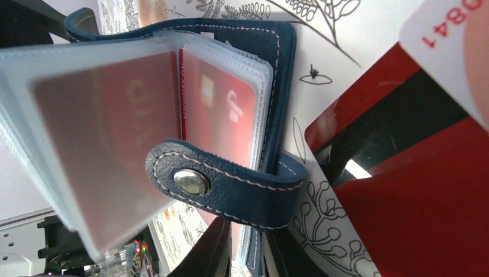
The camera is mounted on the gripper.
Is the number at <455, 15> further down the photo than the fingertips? no
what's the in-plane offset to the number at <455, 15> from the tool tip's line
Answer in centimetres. right by 3.2 cm / up by 7.3 cm
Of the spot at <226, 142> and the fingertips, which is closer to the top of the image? the spot at <226, 142>
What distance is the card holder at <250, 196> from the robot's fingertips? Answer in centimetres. about 3.8 cm
